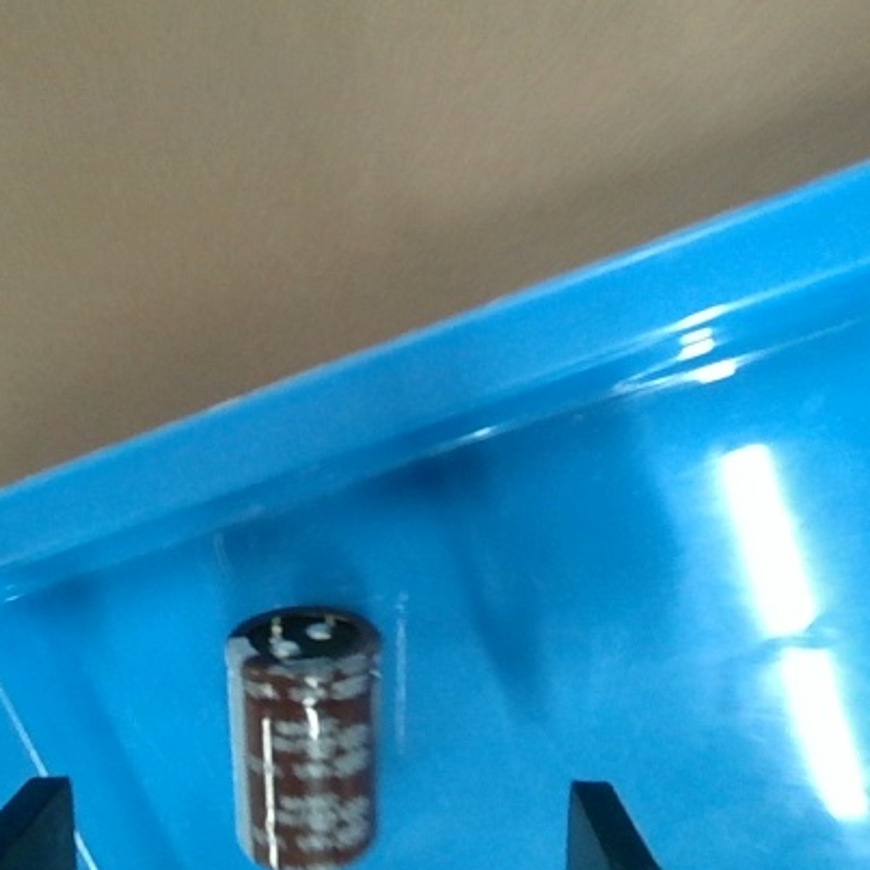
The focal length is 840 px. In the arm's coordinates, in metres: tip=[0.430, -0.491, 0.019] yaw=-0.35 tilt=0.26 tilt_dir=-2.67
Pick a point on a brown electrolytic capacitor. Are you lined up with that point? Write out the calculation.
Brown electrolytic capacitor: at (307, 739)
Going straight down, the gripper lands at: (321, 826)
Error right in the picture ≈ -0.002 m
Error up in the picture ≈ 0.020 m
Picture right, in the arm's axes = (cos(yaw), sin(yaw)) = (cos(-0.35), sin(-0.35)) = (0.939, -0.343)
Picture up, in the arm's axes = (-sin(yaw), cos(yaw)) = (0.343, 0.939)
Move = error right * picture right + error up * picture up = -0.002 * (0.939, -0.343) + 0.020 * (0.343, 0.939) = (0.005, 0.019) m
Target = tip + move = (0.430, -0.491) + (0.005, 0.019) = (0.435, -0.472) m
Distance to move = sqrt(0.005^2 + 0.019^2) = 0.01965 m
Lined up (within 0.02 m)? 0.01965 < 0.02, so yes
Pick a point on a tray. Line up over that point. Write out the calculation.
Tray: at (327, 396)
Going straight down, the gripper lands at: (321, 826)
Error right in the picture ≈ 0.006 m
Error up in the picture ≈ 0.086 m
Picture right, in the arm's axes = (cos(yaw), sin(yaw)) = (cos(-0.35), sin(-0.35)) = (0.939, -0.343)
Picture up, in the arm's axes = (-sin(yaw), cos(yaw)) = (0.343, 0.939)
Move = error right * picture right + error up * picture up = 0.006 * (0.939, -0.343) + 0.086 * (0.343, 0.939) = (0.035, 0.079) m
Target = tip + move = (0.430, -0.491) + (0.035, 0.079) = (0.465, -0.412) m
Distance to move = sqrt(0.035^2 + 0.079^2) = 0.086 m
Already lined up (within 0.02 m)? 0.086 >= 0.02, so no
